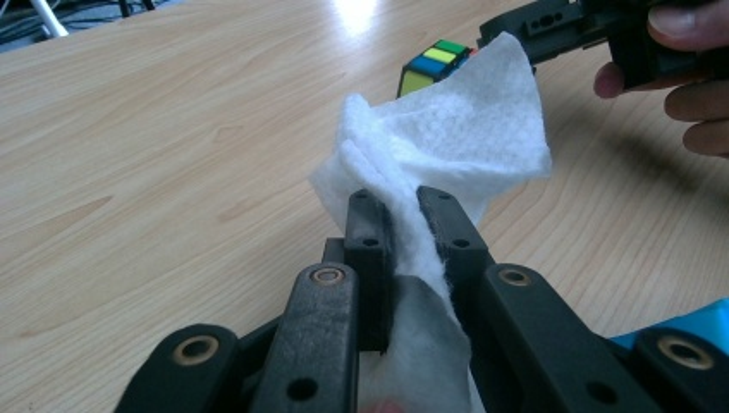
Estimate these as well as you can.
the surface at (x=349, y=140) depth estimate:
98 millimeters
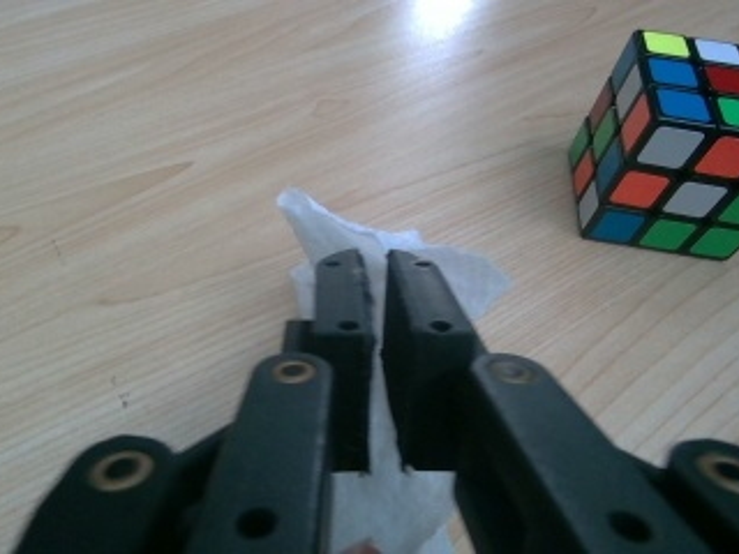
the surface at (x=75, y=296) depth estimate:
168 millimeters
